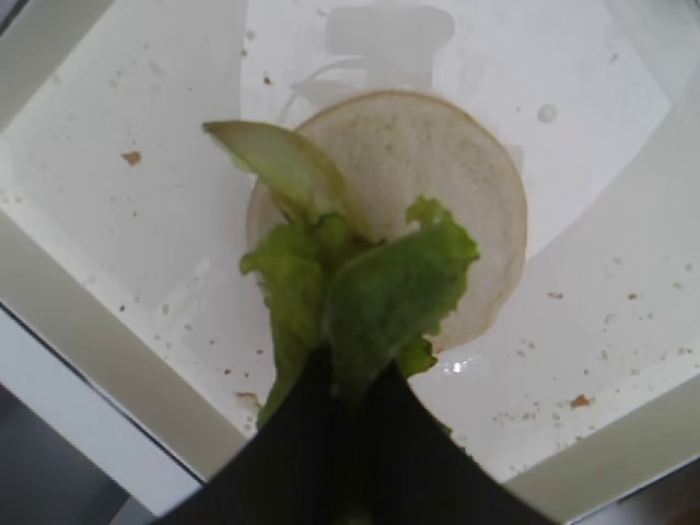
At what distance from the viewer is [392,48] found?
6.75 inches

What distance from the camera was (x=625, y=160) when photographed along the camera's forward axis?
178 mm

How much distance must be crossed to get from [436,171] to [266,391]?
4.58 inches

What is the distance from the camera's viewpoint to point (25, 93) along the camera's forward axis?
0.600 ft

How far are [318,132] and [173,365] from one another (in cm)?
11.7

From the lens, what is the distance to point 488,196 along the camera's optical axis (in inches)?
6.83

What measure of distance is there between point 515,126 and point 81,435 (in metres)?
0.224

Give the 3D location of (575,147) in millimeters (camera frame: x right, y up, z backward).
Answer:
(74, 33, -178)

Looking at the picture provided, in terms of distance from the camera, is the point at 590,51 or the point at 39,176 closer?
the point at 590,51

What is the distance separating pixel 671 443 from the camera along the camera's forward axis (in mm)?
199

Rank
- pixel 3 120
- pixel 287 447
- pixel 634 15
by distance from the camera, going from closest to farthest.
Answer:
pixel 287 447
pixel 634 15
pixel 3 120

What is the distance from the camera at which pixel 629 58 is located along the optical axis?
0.168m

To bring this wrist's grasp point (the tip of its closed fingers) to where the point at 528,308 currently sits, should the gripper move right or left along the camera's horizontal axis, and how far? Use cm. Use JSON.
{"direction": "right", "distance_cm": 6.6}

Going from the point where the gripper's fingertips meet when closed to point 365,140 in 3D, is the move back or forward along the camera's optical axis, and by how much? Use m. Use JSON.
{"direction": "forward", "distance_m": 0.053}

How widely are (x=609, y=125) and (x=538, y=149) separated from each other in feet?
0.075

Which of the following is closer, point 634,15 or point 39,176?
point 634,15

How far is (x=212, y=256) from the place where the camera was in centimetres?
20.1

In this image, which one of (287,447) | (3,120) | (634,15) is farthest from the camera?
(3,120)

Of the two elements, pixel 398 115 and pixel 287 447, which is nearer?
pixel 287 447

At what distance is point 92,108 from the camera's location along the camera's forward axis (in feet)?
0.606

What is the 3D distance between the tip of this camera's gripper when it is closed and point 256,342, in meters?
0.102

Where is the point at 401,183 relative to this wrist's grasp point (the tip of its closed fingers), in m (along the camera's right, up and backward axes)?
(0.016, 0.054, -0.055)

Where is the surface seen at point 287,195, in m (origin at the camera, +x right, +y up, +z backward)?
(-0.016, 0.013, -0.131)

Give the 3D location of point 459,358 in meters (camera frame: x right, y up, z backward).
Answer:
(0.042, -0.044, -0.209)

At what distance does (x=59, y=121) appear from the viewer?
187 millimetres

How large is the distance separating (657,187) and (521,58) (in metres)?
0.064

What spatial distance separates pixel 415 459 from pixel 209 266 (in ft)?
0.471
